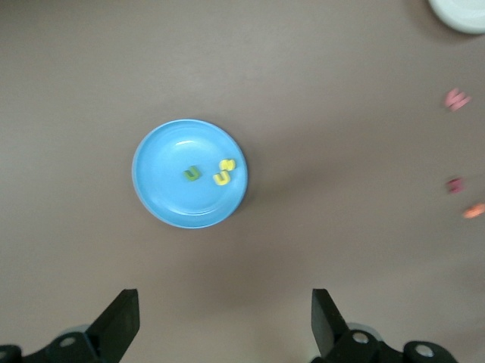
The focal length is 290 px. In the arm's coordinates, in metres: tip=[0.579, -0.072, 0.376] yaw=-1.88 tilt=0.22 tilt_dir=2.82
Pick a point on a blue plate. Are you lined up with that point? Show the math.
Blue plate: pixel (177, 158)
Where the gripper would land: (239, 158)
Error right in the image ≈ -0.110 m
Error up in the image ≈ -0.001 m
Image right, in the arm's axes = (cos(yaw), sin(yaw)) = (cos(-1.88), sin(-1.88)) = (-0.304, -0.953)
Image up, in the arm's axes = (-sin(yaw), cos(yaw)) = (0.953, -0.304)
Move = error right × image right + error up × image up = -0.110 × (-0.304, -0.953) + (-0.001) × (0.953, -0.304) = (0.032, 0.105) m
Goal = tip + move = (0.579, -0.072) + (0.032, 0.105) = (0.611, 0.033) m
Distance to move = √(0.032² + 0.105²) = 0.110 m
Lined up (within 0.02 m)? 0.110 ≥ 0.02, so no
